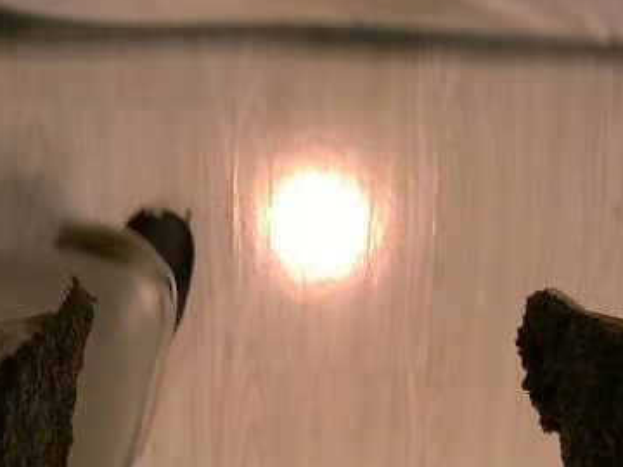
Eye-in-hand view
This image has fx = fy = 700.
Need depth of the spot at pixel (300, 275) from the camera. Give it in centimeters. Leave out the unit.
64.6
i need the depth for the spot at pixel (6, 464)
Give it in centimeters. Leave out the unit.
7.2
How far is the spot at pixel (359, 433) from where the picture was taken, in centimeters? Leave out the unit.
67.1
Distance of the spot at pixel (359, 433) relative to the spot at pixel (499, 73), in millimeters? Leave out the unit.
363
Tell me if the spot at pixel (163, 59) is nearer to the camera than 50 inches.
yes
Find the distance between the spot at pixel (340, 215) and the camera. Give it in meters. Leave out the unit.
0.648
